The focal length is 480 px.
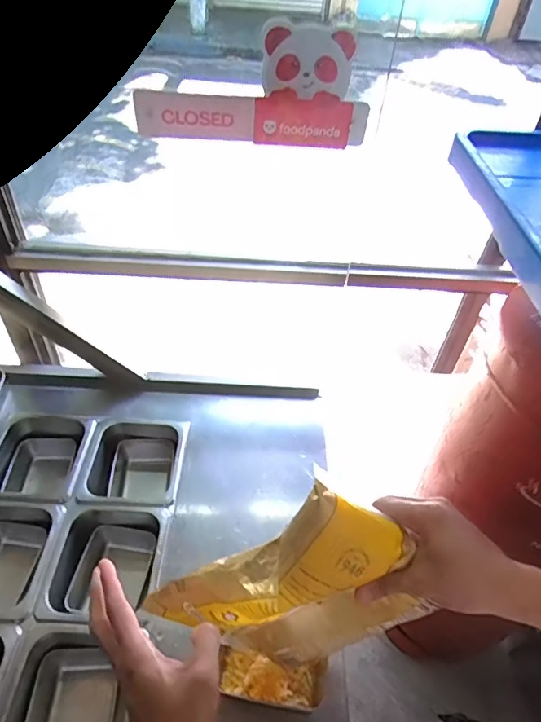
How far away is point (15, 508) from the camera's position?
75.1cm

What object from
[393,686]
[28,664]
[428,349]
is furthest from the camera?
[428,349]

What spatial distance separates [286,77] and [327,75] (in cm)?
5.9

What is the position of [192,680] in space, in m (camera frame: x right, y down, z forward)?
(-0.059, 0.241, 0.359)

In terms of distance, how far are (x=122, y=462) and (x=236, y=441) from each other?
22.3 centimetres

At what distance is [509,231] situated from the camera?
1.710ft

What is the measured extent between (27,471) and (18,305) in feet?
1.022

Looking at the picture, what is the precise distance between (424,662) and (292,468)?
92.4 cm

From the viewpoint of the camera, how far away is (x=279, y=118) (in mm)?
730

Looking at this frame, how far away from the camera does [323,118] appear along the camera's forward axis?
72.6cm

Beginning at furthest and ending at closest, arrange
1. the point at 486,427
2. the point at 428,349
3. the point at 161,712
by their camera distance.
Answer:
the point at 428,349, the point at 486,427, the point at 161,712

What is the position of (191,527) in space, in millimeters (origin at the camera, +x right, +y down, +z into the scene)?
(-123, 258, 738)

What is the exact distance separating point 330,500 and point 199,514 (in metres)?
0.413

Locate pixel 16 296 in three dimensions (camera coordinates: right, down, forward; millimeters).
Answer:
(-427, -109, 802)

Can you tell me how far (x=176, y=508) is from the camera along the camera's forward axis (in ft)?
2.501

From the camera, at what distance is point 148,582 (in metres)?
0.711

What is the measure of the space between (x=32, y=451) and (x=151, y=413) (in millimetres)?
234

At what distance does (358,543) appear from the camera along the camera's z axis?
1.348 ft

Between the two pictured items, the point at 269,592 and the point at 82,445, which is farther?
the point at 82,445

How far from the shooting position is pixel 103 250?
841 mm

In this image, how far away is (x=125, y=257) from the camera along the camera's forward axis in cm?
84.2

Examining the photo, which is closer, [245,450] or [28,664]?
[28,664]
